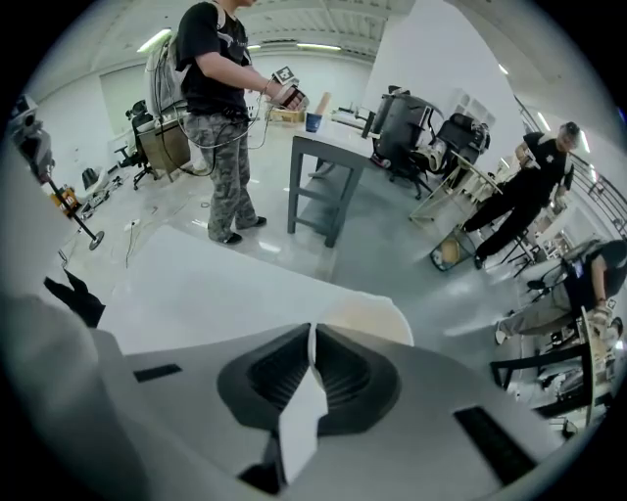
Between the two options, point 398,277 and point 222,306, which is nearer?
point 222,306

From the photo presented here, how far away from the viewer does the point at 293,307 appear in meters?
0.149

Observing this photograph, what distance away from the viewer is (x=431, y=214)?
1.342m

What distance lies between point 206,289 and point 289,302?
0.097 meters

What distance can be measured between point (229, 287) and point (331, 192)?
2.938ft

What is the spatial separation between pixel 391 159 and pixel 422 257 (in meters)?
1.474

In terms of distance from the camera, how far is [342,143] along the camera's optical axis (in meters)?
0.594

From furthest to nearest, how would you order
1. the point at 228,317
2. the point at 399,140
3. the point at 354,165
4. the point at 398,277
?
1. the point at 399,140
2. the point at 398,277
3. the point at 354,165
4. the point at 228,317

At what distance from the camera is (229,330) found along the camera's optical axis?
4.91 inches

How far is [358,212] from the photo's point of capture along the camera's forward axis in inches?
42.50

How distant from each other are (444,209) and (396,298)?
1.691 meters

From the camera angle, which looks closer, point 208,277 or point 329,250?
point 208,277

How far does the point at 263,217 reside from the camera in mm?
1224

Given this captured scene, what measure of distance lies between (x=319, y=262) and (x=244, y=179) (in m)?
0.773

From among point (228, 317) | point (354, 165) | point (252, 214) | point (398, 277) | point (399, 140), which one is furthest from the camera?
point (399, 140)

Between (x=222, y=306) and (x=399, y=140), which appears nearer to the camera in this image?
(x=222, y=306)

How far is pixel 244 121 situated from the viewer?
528mm

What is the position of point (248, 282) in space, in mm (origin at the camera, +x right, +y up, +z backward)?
(-74, -36, -157)

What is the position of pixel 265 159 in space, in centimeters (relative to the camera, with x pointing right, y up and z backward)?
(-74.5, 137.4, -198.6)

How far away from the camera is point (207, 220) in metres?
1.171

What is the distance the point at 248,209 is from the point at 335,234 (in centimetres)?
67.8

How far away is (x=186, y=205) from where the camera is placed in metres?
1.233

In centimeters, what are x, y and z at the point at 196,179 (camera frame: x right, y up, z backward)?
(-151.9, 91.3, -150.6)
